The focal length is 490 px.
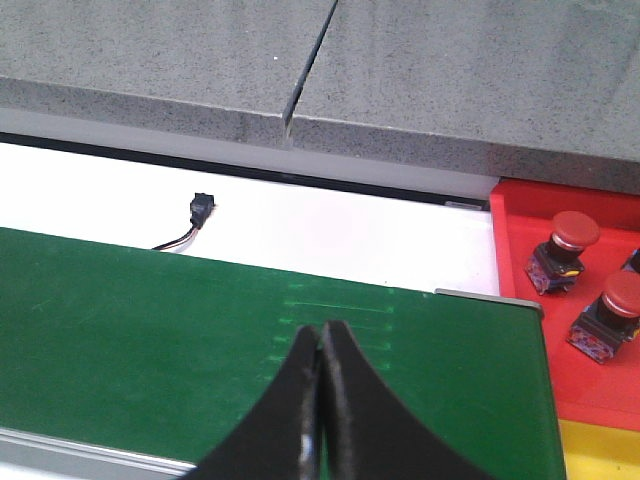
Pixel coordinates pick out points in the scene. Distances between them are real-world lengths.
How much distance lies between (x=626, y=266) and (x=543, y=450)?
24.1 cm

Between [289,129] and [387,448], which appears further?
[289,129]

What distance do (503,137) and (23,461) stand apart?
463 mm

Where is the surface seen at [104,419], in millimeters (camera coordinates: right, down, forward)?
(-127, 114, 298)

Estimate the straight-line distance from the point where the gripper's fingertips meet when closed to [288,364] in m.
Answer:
0.026

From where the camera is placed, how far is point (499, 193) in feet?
1.661

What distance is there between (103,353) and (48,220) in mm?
239

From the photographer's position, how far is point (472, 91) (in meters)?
0.522

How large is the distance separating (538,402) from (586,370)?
0.117 meters

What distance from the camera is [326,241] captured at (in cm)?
49.5

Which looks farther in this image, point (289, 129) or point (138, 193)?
point (138, 193)

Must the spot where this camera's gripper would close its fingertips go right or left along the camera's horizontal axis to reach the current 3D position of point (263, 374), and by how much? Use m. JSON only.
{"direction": "left", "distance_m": 0.038}

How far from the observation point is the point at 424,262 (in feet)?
1.578

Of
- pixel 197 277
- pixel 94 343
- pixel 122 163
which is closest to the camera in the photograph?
pixel 94 343

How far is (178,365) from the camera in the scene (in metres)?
0.323

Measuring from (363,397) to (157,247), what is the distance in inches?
16.88

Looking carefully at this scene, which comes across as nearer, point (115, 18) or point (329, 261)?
point (329, 261)

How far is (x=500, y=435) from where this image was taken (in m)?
0.299

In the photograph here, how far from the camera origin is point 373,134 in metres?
0.477

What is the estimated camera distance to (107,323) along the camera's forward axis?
1.125 feet

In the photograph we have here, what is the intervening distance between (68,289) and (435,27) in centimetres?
52.0

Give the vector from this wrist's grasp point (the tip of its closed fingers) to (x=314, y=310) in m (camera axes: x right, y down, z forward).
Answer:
(-0.005, 0.027, 0.238)

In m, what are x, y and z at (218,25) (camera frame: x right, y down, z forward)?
(-0.121, -0.250, 0.610)

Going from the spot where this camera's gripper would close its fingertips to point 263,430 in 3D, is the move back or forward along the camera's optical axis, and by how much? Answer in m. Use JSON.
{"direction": "back", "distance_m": 0.045}

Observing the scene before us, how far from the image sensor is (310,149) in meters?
0.504

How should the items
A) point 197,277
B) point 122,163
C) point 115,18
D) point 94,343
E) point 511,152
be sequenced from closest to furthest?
point 94,343, point 197,277, point 511,152, point 122,163, point 115,18

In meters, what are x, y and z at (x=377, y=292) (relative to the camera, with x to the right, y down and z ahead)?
(0.045, 0.048, 0.367)
